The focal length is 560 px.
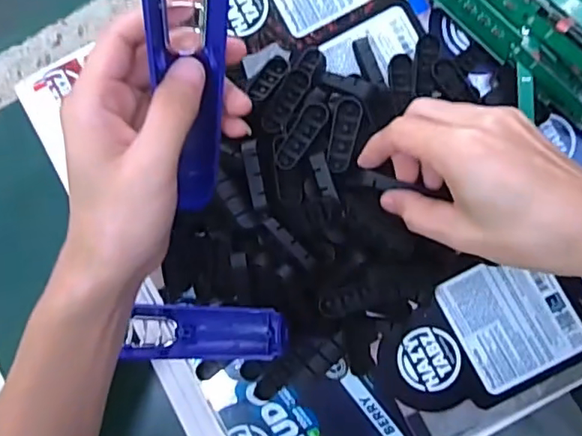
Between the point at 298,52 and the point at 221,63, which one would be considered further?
the point at 298,52

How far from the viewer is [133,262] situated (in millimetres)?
278

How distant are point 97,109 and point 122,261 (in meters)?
0.07

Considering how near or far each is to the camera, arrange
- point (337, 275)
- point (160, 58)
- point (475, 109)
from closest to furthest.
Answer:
point (160, 58), point (475, 109), point (337, 275)

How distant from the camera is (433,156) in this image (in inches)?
11.66

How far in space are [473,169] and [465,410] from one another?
0.19 metres

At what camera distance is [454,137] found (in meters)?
0.29

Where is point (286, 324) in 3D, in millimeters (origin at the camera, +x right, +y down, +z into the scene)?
(-3, 69, 363)

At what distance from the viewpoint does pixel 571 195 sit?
27.3 centimetres

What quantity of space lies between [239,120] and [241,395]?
0.21 m

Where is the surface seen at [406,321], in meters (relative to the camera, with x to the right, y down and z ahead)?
(0.081, 0.072, 0.394)

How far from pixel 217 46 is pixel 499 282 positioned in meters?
0.26

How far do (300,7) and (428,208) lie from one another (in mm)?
187

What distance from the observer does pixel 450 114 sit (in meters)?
0.30

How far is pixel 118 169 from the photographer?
0.26 metres

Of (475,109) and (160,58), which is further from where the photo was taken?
(475,109)

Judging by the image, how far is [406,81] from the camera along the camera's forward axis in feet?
1.31

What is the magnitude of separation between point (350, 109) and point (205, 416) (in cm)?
23.8

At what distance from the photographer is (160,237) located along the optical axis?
0.28m

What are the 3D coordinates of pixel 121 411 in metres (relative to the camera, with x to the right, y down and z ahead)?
(-0.126, 0.144, 0.414)

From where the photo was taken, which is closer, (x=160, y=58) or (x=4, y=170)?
(x=160, y=58)

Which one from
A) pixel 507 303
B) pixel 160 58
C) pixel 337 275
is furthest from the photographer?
pixel 507 303

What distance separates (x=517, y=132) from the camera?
28.9 cm
